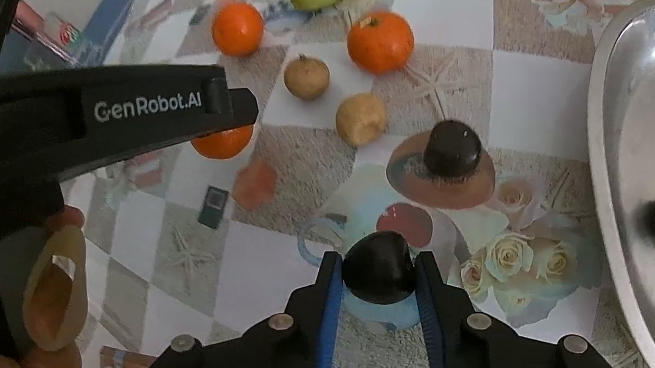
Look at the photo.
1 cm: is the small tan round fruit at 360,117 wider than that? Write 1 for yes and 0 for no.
1

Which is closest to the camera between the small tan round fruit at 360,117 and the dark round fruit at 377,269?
The dark round fruit.

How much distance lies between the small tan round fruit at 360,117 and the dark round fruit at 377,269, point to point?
Roughly 7.5 cm.

